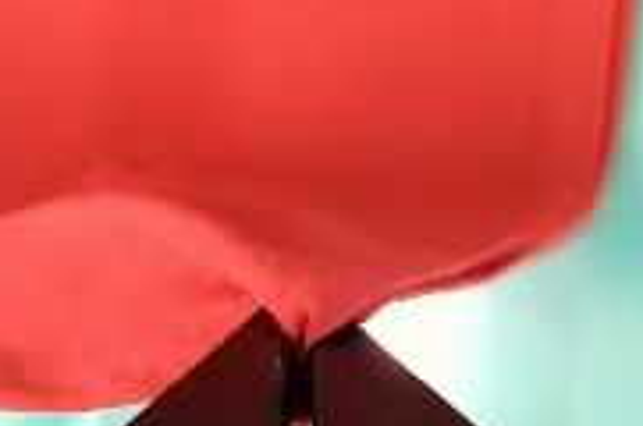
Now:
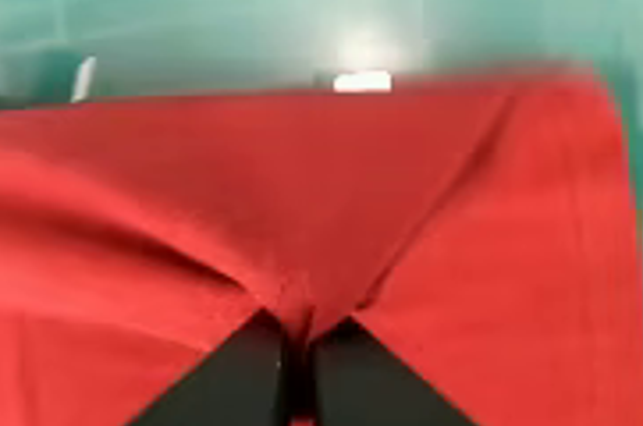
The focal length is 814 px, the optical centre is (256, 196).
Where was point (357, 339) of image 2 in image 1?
on the gripper
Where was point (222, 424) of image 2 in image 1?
on the gripper
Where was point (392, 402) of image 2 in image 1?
on the gripper
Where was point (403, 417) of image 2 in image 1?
on the gripper
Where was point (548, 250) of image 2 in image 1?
out of view
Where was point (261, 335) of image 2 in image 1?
on the gripper
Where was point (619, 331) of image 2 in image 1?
out of view
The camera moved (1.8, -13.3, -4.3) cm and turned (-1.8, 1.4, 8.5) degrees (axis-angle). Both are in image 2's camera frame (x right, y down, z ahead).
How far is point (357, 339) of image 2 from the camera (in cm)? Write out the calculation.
Same point in image 1: it moves with the camera, so can't triangulate
Depth by eye ≈ 14.3 cm
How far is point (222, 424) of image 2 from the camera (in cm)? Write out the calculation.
Same point in image 1: it moves with the camera, so can't triangulate
Depth by eye ≈ 10.9 cm
